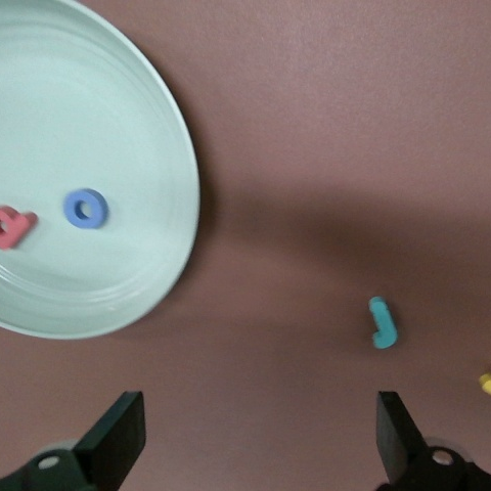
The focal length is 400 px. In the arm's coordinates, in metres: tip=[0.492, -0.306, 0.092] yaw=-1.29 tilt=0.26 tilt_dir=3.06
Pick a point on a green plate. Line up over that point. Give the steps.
Green plate: at (65, 112)
Going straight down, the gripper lands at: (284, 296)
Error right in the picture: about -0.126 m
Error up in the picture: about 0.116 m
Picture right, in the arm's axes = (cos(yaw), sin(yaw)) = (cos(-1.29), sin(-1.29)) = (0.277, -0.961)
Picture up, in the arm's axes = (-sin(yaw), cos(yaw)) = (0.961, 0.277)
Move = error right * picture right + error up * picture up = -0.126 * (0.277, -0.961) + 0.116 * (0.961, 0.277) = (0.077, 0.153) m
New position = tip + move = (0.492, -0.306) + (0.077, 0.153) = (0.569, -0.153) m
Length of the move = sqrt(0.077^2 + 0.153^2) = 0.171 m
Lined up to begin with (within 0.02 m)? 0.171 >= 0.02, so no
